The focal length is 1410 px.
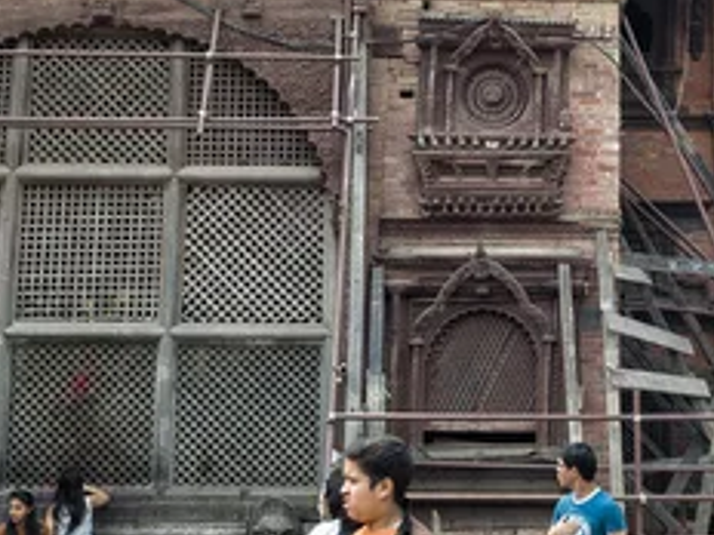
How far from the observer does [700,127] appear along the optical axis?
17.1 m

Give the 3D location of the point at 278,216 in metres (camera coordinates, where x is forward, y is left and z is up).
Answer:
(13.91, 0.74, 0.50)

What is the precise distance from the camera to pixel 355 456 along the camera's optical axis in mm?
4690

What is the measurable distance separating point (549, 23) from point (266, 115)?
117 inches

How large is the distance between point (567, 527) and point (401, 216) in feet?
21.4

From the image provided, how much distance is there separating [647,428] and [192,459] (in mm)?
4535

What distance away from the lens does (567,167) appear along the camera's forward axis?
45.5ft

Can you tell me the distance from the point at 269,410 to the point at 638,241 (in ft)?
16.3

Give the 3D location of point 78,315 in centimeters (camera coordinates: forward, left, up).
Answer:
(1388, 260, -44)

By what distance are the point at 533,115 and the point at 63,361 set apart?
5090 mm

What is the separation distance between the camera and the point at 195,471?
1359 centimetres

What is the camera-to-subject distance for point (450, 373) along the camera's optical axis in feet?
45.1

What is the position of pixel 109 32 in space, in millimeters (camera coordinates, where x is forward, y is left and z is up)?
(14507, 2455, 2366)

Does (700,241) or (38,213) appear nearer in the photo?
(38,213)

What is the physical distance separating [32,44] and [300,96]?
8.93 ft

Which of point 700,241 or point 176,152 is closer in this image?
point 176,152

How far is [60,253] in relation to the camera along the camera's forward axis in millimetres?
14001

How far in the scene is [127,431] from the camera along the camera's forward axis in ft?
44.9

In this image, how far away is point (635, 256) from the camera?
14.1 meters

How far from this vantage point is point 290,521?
13033mm

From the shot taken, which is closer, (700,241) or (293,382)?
(293,382)
